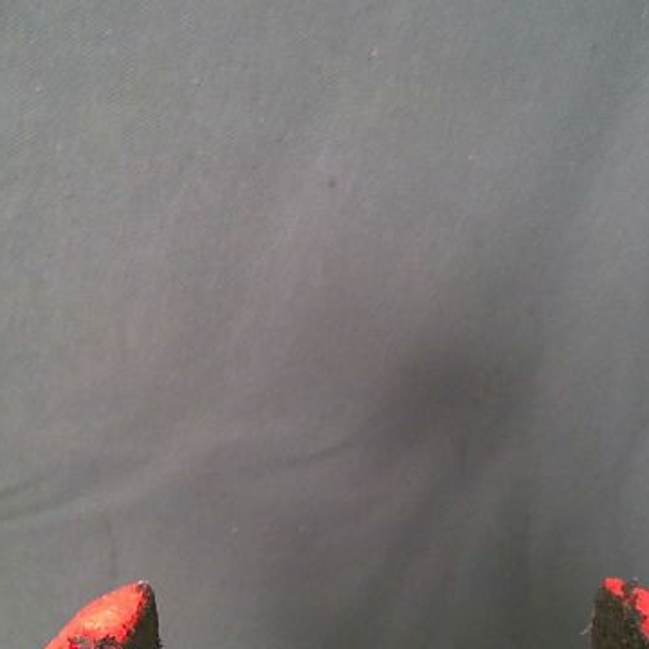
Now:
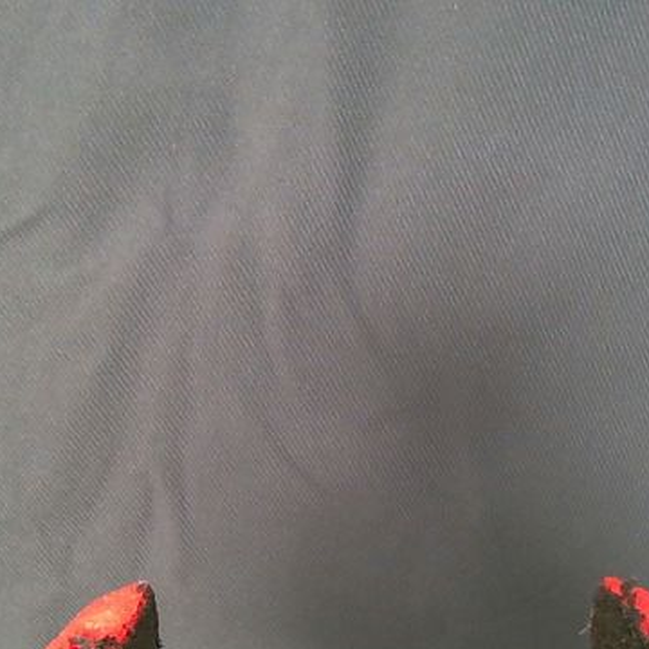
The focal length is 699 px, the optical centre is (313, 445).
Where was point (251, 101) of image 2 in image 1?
[550, 358]
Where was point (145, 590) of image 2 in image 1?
on the gripper
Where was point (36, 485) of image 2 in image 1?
out of view
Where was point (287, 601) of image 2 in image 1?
out of view
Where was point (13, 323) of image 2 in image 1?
[292, 533]
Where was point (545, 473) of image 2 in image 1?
out of view
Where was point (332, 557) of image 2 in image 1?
out of view
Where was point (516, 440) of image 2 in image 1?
out of view
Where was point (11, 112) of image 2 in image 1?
[329, 353]
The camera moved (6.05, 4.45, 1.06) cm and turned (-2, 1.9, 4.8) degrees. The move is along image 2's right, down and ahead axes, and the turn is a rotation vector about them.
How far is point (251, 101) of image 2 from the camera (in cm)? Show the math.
Same point in image 1: (550, 358)
Lens distortion: small
Corrected for the turn = (550, 358) rotated by (2, -1.9, -4.8) degrees = (517, 316)
Shift in x = 517 - 251 = 266 px
Pixels from centre = 517 - 313 = 204 px
Depth = (focal length × move right - pixels from centre × move ahead) / shift = (699 × 6.05 - 204 × 1.06) / 266 = (4228.95 - 216.24) / 266 = 4012.71 / 266 = 15.1 cm
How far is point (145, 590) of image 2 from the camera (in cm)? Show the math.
Same point in image 1: it moves with the camera, so can't triangulate
Estimated depth ≈ 9.4 cm
